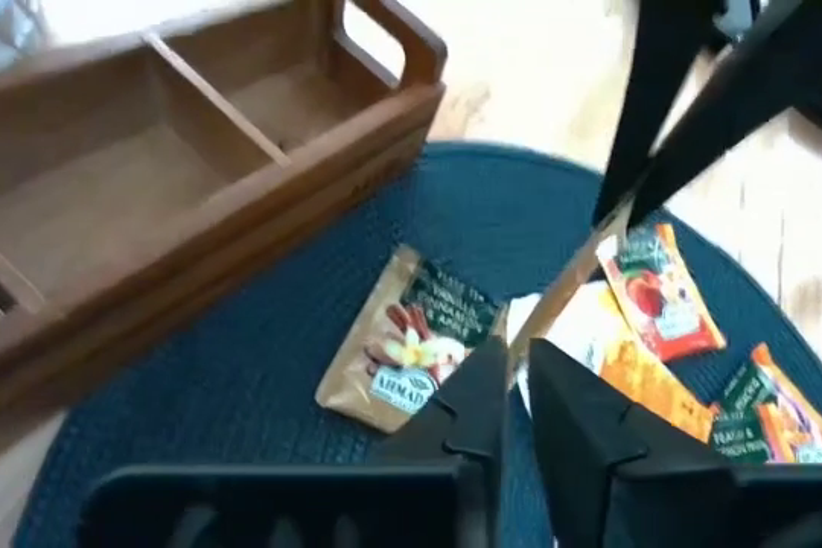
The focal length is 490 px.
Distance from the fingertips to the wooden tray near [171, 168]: seventeen centimetres.
